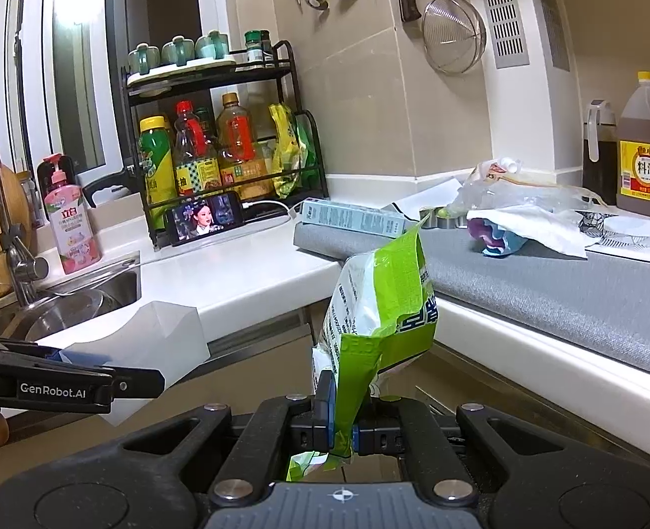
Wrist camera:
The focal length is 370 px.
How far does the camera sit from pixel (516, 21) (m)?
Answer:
0.517 meters
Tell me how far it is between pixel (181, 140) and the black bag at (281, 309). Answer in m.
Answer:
No black bag in this image
